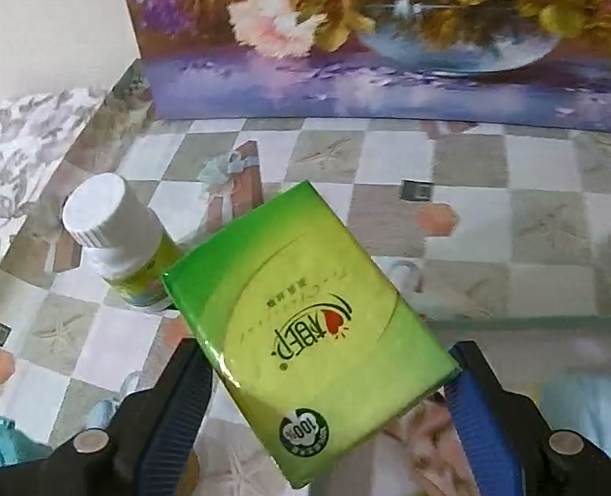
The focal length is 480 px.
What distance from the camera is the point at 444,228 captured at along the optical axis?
340 millimetres

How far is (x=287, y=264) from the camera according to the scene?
113mm

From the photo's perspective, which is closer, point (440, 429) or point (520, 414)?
point (520, 414)

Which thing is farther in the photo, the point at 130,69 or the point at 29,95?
the point at 29,95

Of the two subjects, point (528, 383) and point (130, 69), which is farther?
point (130, 69)

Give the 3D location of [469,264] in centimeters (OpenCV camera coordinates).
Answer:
(11.4, 1.2, 32.0)

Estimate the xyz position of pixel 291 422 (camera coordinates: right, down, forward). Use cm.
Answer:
(-0.3, 3.7, 9.8)

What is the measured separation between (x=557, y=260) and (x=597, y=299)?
1.61 inches

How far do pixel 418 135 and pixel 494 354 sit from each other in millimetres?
208

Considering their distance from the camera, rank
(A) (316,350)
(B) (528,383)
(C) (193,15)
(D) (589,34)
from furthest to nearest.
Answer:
(C) (193,15)
(D) (589,34)
(B) (528,383)
(A) (316,350)

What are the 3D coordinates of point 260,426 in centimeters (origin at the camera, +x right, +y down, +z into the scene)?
(-1.0, 3.9, 9.9)

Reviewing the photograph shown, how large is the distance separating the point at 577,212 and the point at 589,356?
11.7cm

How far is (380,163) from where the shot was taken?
0.39m

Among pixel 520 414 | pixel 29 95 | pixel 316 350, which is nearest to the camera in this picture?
pixel 520 414

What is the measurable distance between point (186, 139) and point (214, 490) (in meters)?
0.34

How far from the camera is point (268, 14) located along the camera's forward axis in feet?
1.26

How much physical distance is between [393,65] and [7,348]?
1.357 feet

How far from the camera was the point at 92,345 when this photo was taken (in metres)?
0.35

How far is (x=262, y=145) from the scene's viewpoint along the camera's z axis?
43.7 cm

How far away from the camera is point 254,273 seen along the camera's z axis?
112 millimetres

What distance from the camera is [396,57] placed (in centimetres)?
38.1

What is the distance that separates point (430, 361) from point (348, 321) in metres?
0.02

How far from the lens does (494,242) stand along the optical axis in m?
0.33
